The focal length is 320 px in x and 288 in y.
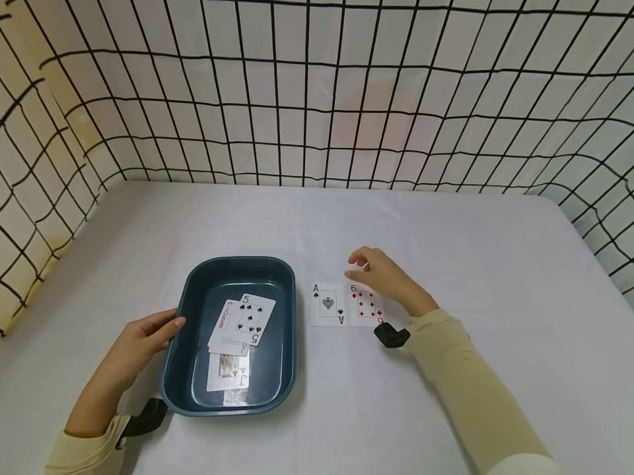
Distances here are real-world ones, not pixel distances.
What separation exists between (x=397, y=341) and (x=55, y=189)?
0.597 meters

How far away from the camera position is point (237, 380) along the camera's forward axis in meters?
0.436

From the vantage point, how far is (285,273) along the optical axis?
0.493 metres

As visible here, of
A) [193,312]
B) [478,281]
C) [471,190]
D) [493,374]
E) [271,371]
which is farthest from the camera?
[471,190]

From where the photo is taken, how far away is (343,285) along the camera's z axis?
1.822 ft

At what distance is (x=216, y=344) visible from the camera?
467 millimetres

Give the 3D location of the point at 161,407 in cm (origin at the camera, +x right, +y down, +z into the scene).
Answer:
(-18.9, 23.0, 38.2)

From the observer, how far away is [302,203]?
691 mm

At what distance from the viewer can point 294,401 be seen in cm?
42.8

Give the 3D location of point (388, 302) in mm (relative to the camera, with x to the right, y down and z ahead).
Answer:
(120, 121, 539)

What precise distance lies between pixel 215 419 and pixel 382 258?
1.089 feet

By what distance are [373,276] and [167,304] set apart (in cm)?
33.5

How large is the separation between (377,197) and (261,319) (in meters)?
0.395

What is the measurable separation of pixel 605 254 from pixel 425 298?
45.5 cm

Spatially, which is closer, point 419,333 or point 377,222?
point 419,333

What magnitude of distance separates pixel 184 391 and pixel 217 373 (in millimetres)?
47

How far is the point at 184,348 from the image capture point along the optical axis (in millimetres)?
451

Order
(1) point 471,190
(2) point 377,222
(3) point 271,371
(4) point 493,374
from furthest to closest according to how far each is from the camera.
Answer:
(1) point 471,190
(2) point 377,222
(3) point 271,371
(4) point 493,374

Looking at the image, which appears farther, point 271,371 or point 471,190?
point 471,190

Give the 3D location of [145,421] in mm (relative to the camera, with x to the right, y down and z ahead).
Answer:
(-197, 235, 360)

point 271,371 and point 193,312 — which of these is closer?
point 271,371

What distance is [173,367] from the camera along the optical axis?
43.1 centimetres

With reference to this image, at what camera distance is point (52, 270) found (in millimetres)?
535
